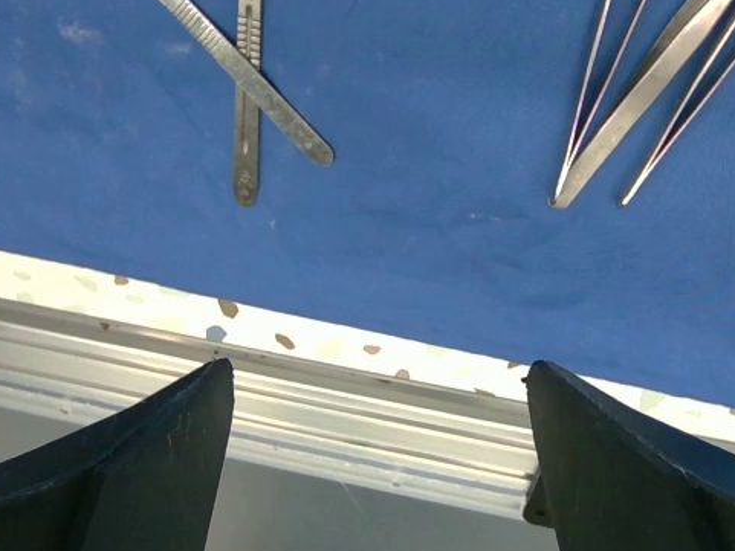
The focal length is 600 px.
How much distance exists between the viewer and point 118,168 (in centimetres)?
29.0

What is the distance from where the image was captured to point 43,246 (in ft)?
1.096

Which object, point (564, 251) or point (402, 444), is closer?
point (564, 251)

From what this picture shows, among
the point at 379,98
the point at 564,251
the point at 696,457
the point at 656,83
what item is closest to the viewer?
the point at 696,457

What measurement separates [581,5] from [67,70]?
0.688 feet

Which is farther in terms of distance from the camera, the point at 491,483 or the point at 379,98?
the point at 491,483

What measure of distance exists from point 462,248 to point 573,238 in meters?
0.049

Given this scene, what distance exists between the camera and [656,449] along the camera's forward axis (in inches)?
3.38

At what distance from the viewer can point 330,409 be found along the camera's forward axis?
374mm

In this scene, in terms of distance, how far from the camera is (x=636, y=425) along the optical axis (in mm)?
97

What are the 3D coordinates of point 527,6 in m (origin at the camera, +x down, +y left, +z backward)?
(-0.093, -0.056, -0.209)

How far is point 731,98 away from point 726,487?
0.619ft

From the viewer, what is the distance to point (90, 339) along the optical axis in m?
0.382

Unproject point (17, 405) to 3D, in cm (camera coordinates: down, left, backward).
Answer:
(9.6, 25.7, -44.1)

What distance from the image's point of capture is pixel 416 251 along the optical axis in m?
0.281

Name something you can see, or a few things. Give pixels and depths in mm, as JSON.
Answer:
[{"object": "blue cloth", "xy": [434, 95], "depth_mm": 234}]

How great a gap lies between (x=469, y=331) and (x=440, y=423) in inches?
3.30

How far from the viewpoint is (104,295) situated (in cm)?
35.7
